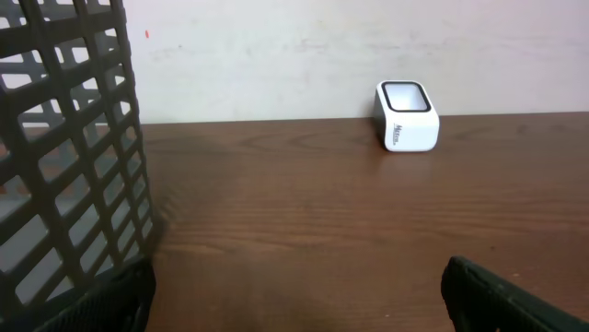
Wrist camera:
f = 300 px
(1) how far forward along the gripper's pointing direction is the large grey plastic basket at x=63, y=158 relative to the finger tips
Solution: Something like 8.0 cm.
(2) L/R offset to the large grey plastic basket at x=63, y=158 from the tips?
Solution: Should be 13.0 cm to the left.
